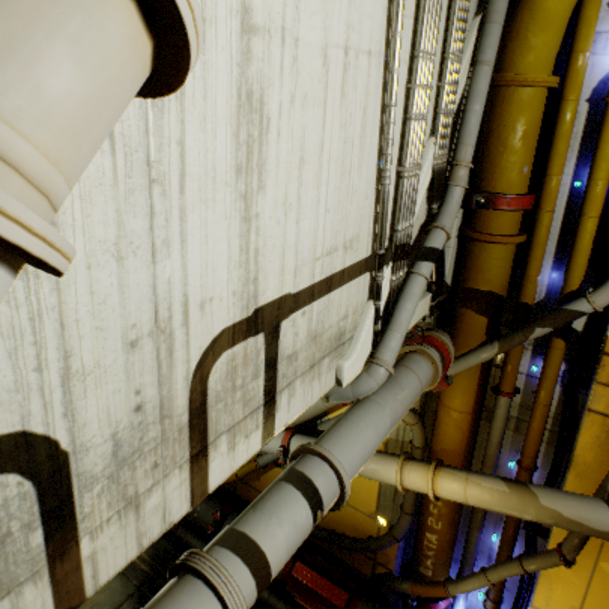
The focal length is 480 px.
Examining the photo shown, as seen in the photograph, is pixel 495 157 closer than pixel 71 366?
No

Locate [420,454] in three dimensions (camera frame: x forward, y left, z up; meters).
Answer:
(9.12, -2.07, -2.69)

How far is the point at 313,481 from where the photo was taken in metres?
4.27

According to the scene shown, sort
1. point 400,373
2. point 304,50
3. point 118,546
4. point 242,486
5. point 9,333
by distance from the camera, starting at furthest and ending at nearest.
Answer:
point 242,486 → point 400,373 → point 304,50 → point 118,546 → point 9,333

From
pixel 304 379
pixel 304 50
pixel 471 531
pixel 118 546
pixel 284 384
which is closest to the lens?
pixel 118 546

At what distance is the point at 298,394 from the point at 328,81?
2777mm

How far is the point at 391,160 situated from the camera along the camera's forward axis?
4.70 metres

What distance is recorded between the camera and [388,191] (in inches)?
190

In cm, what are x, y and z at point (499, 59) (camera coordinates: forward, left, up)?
(645, -265, 336)

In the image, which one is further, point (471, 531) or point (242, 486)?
point (242, 486)

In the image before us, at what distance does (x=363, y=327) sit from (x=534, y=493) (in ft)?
13.1

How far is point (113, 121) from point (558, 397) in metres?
8.67

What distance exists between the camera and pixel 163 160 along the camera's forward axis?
2.53 m

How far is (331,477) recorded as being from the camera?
4416mm

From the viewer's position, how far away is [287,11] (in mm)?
3043

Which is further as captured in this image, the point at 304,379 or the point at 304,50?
the point at 304,379

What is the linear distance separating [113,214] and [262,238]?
1301 millimetres

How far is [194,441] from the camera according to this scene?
3455 millimetres

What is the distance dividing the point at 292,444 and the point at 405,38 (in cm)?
735

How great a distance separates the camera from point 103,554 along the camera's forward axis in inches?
117

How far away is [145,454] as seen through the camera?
3.06 m

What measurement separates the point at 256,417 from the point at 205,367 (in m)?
0.95

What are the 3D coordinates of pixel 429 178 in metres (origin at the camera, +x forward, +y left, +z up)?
(5.89, -1.52, 1.57)
